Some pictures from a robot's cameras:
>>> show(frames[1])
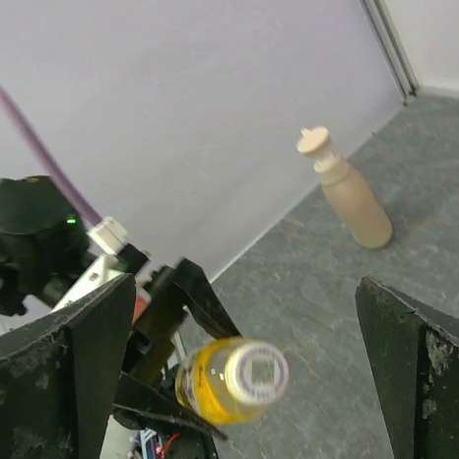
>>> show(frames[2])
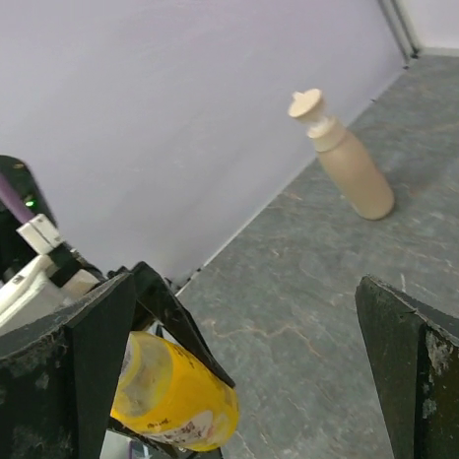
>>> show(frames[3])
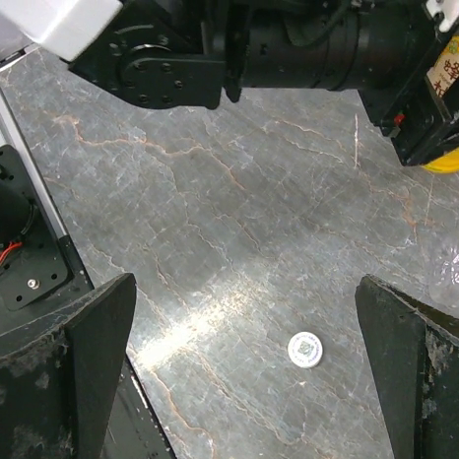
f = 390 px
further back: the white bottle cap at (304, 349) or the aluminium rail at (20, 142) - the aluminium rail
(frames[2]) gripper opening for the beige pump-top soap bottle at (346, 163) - 59 mm
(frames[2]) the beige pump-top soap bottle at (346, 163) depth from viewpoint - 509 mm
